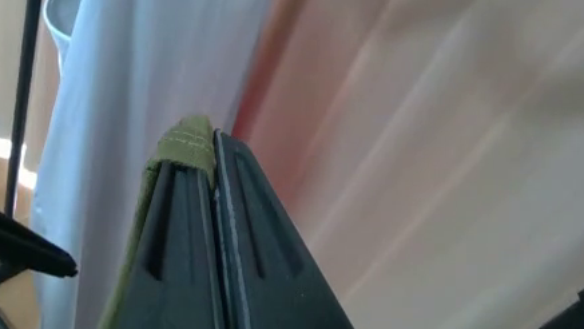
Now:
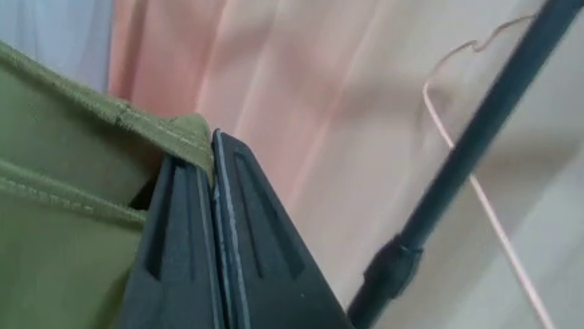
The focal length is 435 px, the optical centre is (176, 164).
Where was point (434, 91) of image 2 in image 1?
out of view
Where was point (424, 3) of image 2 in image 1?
out of view
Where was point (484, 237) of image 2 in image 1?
out of view
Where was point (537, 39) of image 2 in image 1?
out of view
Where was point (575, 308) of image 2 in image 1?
out of view
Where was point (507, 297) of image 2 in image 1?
out of view
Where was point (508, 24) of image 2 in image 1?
out of view
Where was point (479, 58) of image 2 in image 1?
out of view
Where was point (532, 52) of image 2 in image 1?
out of view
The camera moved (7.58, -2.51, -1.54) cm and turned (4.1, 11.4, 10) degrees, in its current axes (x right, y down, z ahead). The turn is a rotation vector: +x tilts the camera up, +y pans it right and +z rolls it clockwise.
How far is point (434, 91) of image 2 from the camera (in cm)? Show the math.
Match in image 1: out of view, so can't triangulate
Depth ≈ 44.8 cm
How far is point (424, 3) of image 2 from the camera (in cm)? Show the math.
Match in image 1: out of view, so can't triangulate
Depth ≈ 42.1 cm
